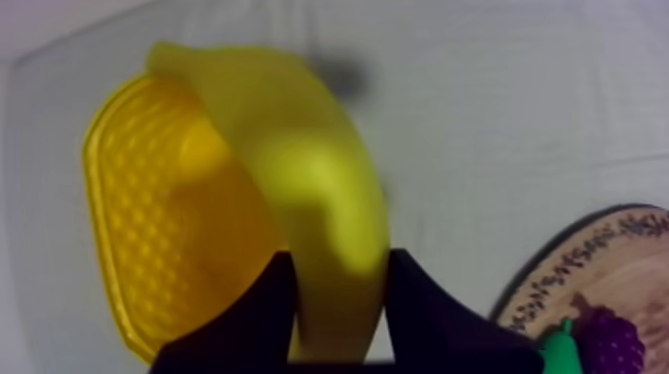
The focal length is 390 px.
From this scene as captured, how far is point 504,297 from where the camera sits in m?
0.318

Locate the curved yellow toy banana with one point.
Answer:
(319, 189)

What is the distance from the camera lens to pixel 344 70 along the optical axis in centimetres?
33.9

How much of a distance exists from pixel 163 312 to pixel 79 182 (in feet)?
0.734

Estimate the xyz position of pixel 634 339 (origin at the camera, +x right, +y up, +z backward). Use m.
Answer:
(0.271, -0.135, -0.249)

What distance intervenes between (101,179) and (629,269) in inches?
18.37

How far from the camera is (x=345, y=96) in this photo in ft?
1.112

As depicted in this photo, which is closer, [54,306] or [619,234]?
[619,234]

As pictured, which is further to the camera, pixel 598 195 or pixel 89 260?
pixel 89 260

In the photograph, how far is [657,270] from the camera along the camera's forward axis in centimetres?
27.8

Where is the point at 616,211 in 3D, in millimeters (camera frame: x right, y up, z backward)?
(262, -20, -287)

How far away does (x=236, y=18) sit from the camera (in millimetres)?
346

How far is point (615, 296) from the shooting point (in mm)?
287

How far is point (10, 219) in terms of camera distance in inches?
15.58

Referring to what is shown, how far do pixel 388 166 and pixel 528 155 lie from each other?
0.129 meters

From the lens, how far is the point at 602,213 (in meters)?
0.300

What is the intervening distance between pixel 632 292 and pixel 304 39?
0.406 m
